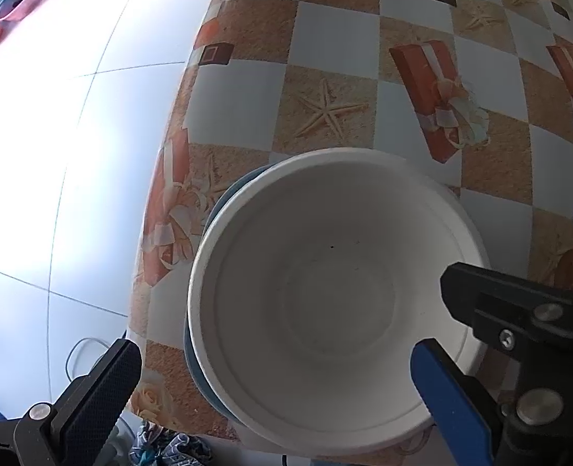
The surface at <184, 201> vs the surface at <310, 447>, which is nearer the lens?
The surface at <310, 447>

